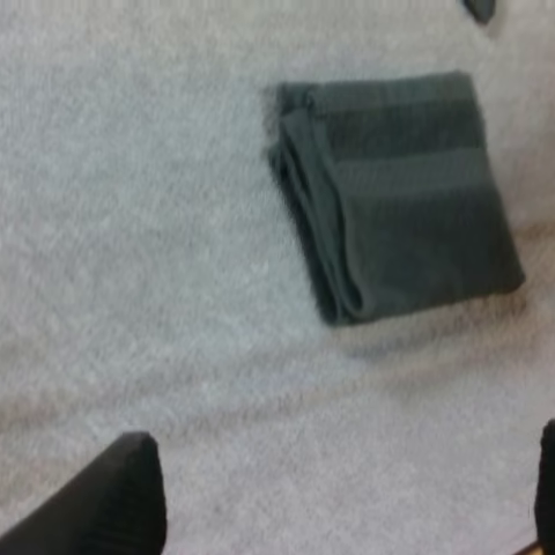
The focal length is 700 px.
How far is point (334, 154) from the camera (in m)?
0.432
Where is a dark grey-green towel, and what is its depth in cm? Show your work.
Pixel: (380, 164)
Endpoints: (361, 82), (421, 309)
Size in the image = sqrt((421 - 361)**2 + (309 - 82)**2) = 235 px
True size ~ 14.9 cm
Distance from the camera = focal length * true size / size in the image = 700 * 14.9 / 235 = 44.4 cm
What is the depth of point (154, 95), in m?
0.384
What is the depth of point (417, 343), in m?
0.441
